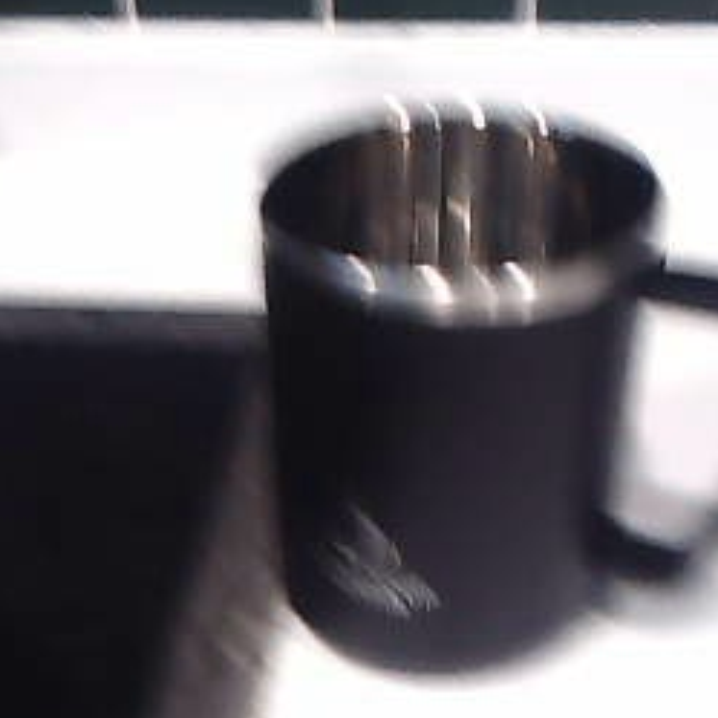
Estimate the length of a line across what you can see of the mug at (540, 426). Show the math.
Physical size ~ 12.0 cm
Edges: (522, 114), (553, 638)
Apparent size = sqrt((553 - 522)**2 + (638 - 114)**2) = 525 px
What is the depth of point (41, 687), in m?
0.51
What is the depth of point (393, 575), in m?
0.28
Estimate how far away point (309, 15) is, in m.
0.50
